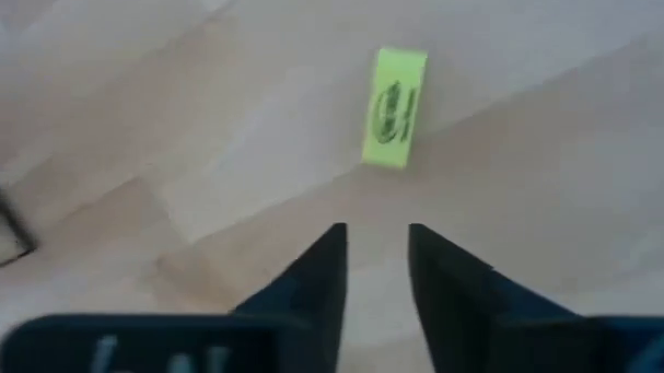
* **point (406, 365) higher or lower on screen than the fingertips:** lower
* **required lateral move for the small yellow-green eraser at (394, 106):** right
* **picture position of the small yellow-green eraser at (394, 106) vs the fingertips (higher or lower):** higher
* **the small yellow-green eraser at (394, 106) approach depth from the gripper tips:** 68 mm
